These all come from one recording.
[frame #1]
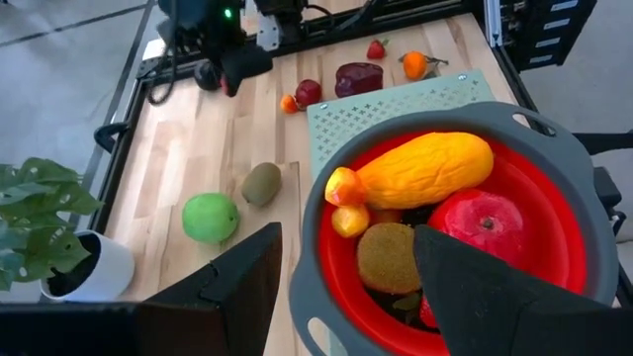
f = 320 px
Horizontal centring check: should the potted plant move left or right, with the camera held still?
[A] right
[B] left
A
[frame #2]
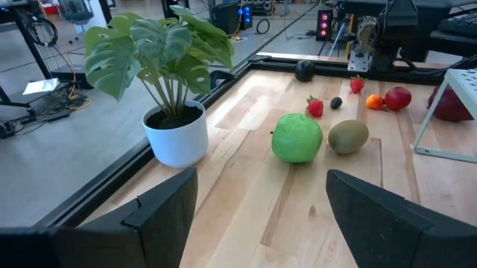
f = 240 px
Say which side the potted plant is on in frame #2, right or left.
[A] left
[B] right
A
